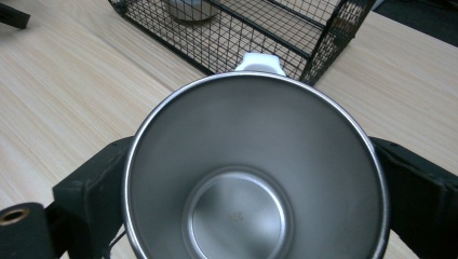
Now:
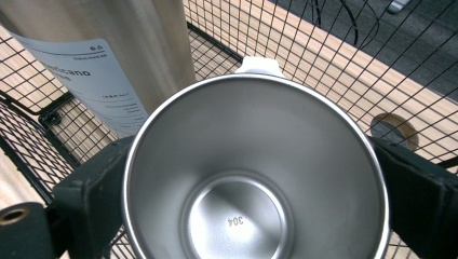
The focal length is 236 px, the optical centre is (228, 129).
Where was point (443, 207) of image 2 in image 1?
on the gripper
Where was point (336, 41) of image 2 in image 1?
out of view
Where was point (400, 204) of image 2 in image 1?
on the gripper
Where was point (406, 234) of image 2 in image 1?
on the gripper
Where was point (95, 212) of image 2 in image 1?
on the gripper
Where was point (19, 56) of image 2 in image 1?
out of view
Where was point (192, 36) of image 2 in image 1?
out of view
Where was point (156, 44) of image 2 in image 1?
out of view
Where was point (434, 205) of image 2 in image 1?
on the gripper
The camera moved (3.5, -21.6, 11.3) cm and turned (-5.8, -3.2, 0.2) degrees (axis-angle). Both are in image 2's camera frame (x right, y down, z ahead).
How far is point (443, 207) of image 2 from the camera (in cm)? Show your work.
Match in image 1: it moves with the camera, so can't triangulate
Depth ≈ 5.7 cm
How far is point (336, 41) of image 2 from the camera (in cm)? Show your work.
Match in image 1: out of view, so can't triangulate
Depth ≈ 30.4 cm
